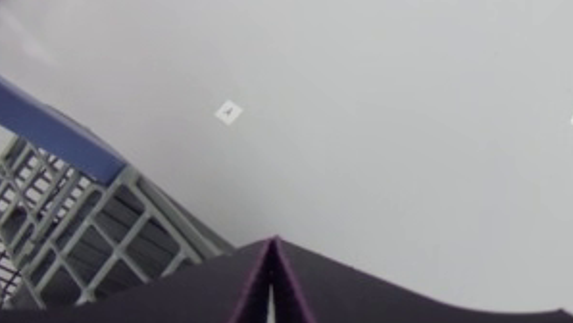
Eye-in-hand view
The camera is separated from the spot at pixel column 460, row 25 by 271mm.
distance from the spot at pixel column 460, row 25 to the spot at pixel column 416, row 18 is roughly 33mm
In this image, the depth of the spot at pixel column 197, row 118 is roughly 314mm.
